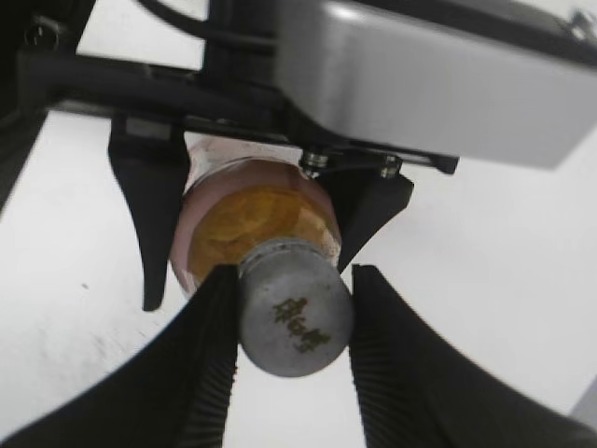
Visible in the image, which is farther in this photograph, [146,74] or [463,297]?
[463,297]

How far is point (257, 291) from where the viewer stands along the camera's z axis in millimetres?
105

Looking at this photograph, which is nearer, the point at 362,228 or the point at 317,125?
the point at 317,125

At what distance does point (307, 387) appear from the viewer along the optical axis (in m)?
0.375

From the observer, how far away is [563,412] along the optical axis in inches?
17.72

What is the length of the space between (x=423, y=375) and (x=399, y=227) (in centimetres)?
29.0

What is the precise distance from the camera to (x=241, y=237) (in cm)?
14.2

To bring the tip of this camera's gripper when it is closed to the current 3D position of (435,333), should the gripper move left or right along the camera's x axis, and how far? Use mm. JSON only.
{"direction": "right", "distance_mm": 26}

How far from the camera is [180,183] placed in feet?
0.458

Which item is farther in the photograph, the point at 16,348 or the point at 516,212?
the point at 516,212

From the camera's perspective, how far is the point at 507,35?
0.254 ft

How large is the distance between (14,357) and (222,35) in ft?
0.969

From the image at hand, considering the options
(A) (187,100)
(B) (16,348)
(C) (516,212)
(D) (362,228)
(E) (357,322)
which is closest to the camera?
(E) (357,322)

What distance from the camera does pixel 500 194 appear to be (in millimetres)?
369

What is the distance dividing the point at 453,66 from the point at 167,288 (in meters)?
0.285

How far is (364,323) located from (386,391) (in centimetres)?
2.0

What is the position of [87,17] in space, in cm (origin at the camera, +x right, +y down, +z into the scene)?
(-12.7, -11.3, 27.6)

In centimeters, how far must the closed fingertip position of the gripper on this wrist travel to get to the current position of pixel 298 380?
27.6

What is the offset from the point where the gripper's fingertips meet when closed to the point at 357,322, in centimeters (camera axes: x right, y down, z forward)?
(1.4, 0.1, -1.6)

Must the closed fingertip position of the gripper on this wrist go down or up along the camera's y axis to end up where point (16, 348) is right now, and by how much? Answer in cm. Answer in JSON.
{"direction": "down", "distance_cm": 6.9}

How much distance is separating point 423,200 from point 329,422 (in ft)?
0.664

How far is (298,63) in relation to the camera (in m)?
0.078

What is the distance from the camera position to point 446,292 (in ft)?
1.253

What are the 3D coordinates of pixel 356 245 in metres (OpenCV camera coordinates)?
(0.022, 0.015, 0.179)

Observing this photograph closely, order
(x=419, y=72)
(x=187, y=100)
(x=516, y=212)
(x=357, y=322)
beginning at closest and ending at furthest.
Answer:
(x=419, y=72) → (x=357, y=322) → (x=187, y=100) → (x=516, y=212)

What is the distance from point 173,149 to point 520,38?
3.91 inches

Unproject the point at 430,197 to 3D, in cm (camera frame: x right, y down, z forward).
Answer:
(10.1, -0.7, 35.6)
